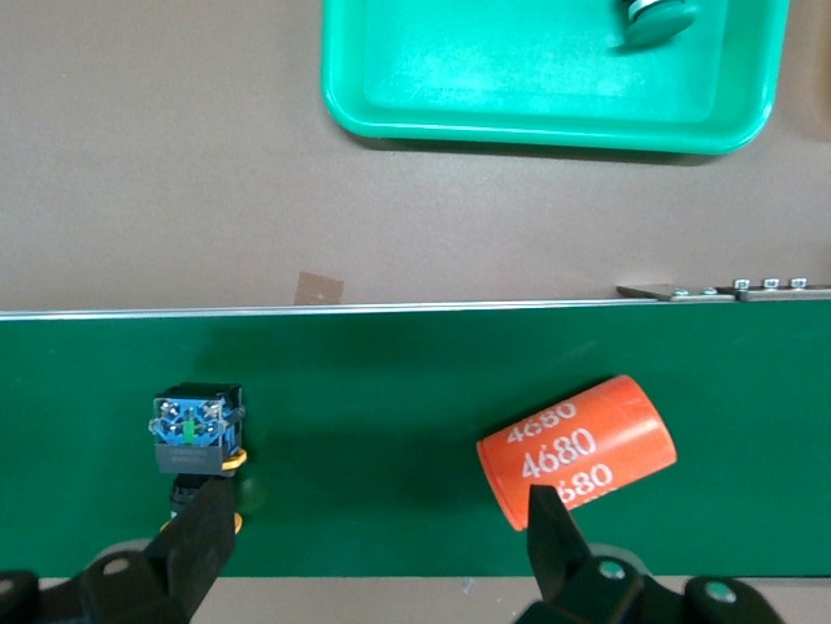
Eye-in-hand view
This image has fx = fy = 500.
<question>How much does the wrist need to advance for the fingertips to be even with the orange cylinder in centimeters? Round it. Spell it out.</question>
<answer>seven centimetres</answer>
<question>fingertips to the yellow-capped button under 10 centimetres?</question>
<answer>no</answer>
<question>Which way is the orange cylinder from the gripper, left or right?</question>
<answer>right</answer>
